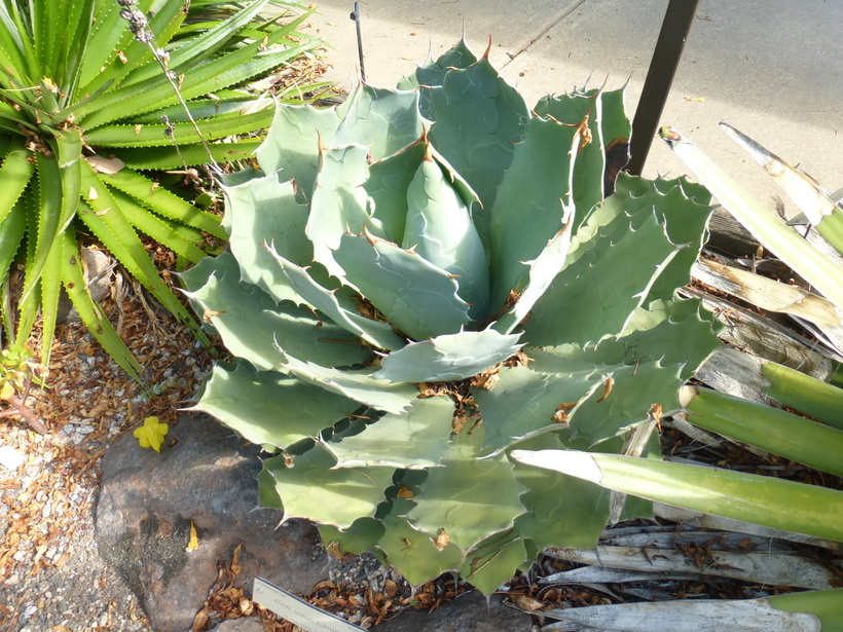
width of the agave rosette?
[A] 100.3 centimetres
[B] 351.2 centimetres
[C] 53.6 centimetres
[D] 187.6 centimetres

C

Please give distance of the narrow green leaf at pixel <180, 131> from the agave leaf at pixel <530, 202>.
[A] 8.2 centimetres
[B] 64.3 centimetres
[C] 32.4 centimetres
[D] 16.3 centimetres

B

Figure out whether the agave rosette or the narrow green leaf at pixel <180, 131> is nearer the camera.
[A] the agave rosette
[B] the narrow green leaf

A

